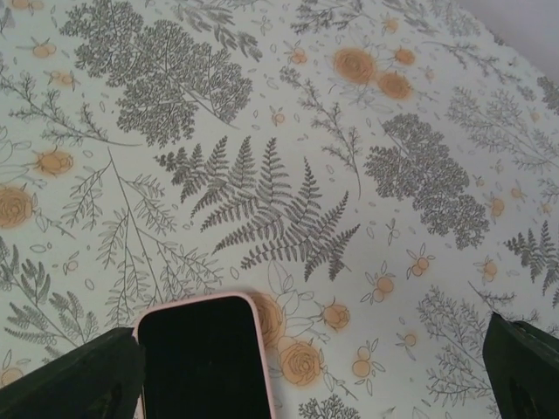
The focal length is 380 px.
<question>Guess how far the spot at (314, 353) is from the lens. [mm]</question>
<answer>250 millimeters.</answer>
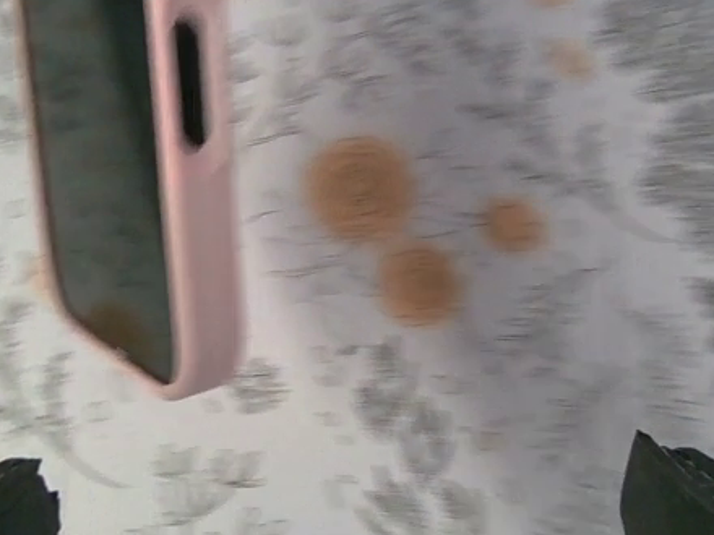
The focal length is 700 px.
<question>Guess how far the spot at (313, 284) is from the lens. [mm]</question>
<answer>241 millimeters.</answer>
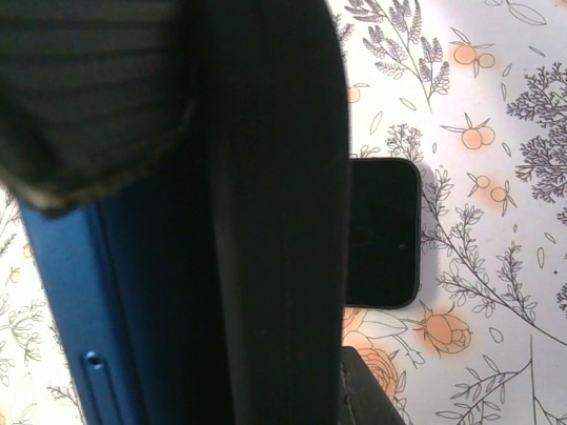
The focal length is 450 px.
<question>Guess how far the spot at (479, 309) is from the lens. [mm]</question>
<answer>193 millimeters.</answer>
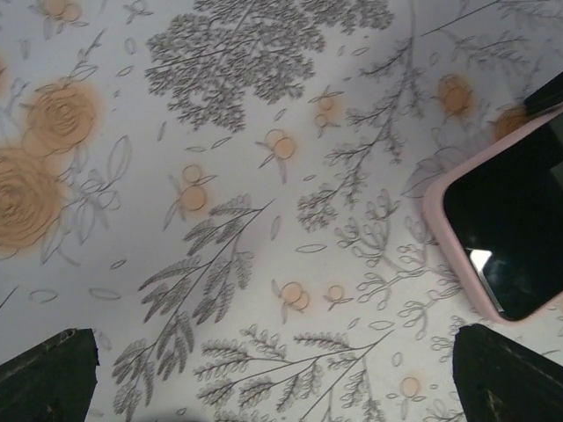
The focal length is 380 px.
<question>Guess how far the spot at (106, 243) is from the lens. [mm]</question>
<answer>160 millimeters.</answer>
